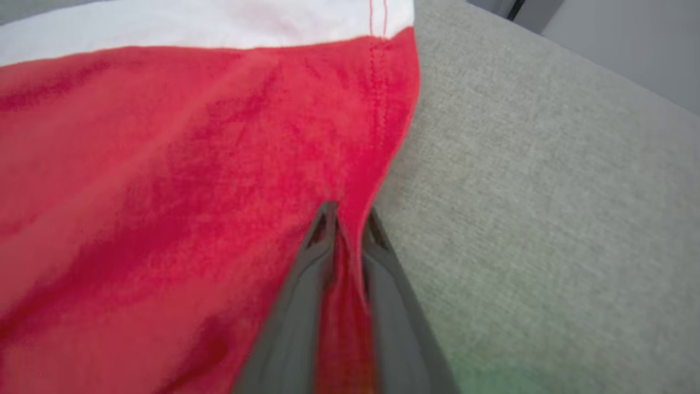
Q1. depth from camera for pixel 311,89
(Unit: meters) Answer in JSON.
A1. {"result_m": 0.109}

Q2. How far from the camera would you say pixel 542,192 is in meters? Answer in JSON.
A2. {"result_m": 0.102}

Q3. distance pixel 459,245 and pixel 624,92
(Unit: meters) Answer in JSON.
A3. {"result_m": 0.127}

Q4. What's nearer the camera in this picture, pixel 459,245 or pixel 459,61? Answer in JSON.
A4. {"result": "pixel 459,245"}

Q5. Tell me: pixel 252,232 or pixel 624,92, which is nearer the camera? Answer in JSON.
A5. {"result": "pixel 252,232"}

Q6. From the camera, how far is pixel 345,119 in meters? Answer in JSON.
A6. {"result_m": 0.105}

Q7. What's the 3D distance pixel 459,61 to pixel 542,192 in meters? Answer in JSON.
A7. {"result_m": 0.069}

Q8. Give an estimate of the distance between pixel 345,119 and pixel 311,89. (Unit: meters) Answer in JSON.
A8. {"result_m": 0.020}

